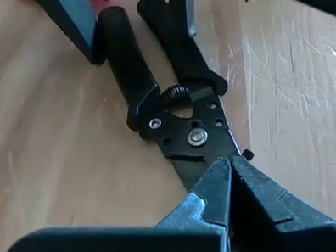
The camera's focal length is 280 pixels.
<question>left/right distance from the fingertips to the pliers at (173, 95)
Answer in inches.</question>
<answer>1.1 left</answer>
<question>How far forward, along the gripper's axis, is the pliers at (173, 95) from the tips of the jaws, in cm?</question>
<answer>5.3</answer>
